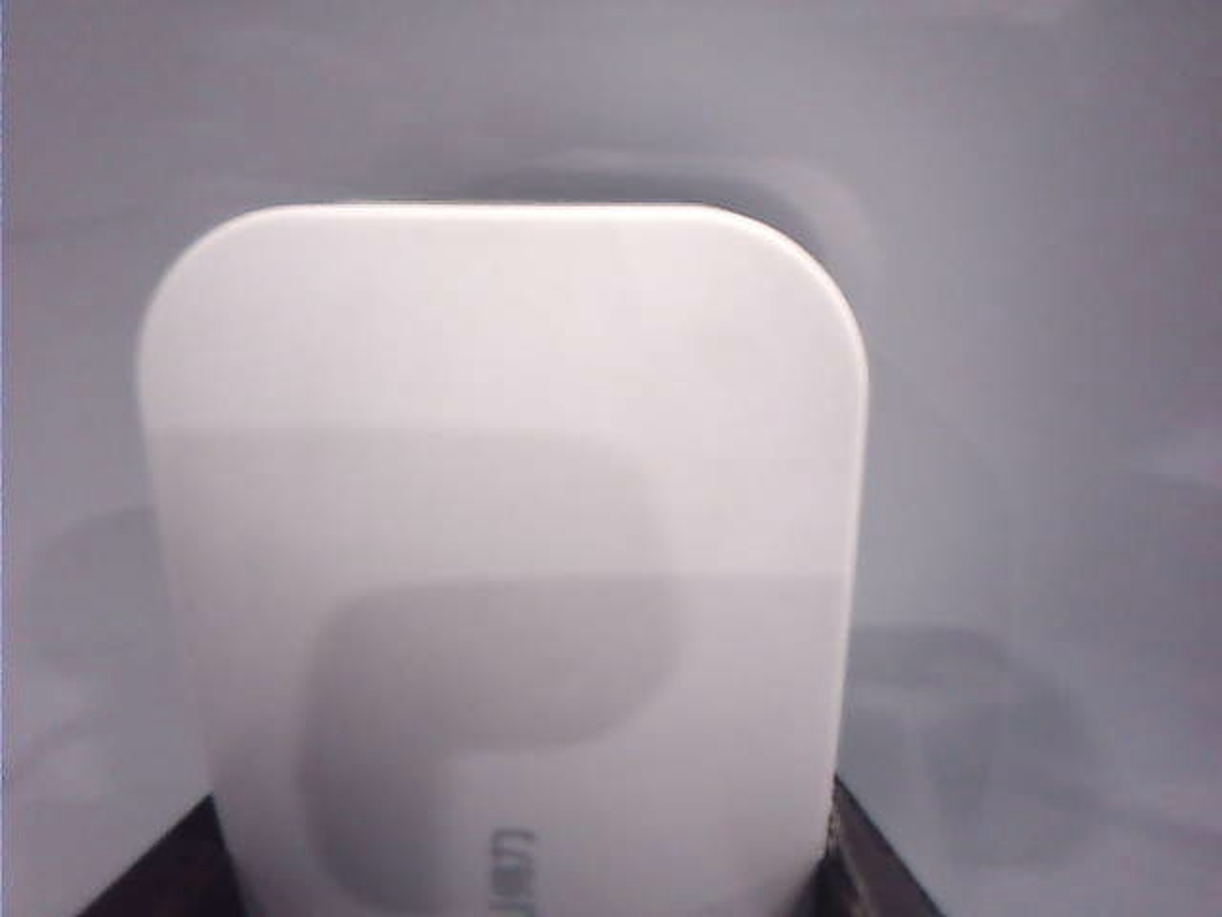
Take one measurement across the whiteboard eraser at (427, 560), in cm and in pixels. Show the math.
Physical size ≈ 6.1 cm
Edges: (163, 560), (854, 560)
Size in the image = 854 − 163 = 691 px
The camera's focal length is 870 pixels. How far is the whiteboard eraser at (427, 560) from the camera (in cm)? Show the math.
Distance from the camera = focal length × physical size ÷ size in the image = 870 × 6.1 ÷ 691 = 7.7 cm
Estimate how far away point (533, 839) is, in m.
0.085
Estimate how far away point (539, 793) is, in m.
0.084
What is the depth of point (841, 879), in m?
0.083
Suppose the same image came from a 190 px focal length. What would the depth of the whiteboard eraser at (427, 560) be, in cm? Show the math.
Distance from the camera = focal length × physical size ÷ size in the image = 190 × 6.1 ÷ 691 = 1.7 cm
